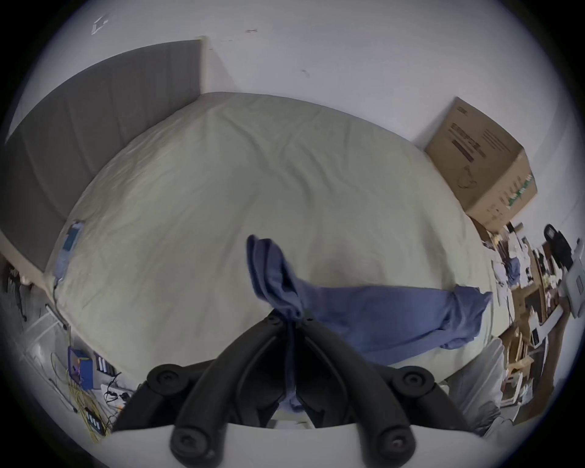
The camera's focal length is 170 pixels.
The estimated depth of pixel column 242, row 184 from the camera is 35.4 cm.
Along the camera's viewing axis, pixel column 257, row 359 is 6.0 cm out.
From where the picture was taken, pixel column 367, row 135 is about 68.9 cm away.
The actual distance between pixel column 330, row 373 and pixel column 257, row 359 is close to 3.1 cm.
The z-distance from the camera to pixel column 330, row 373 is 5.6 cm.
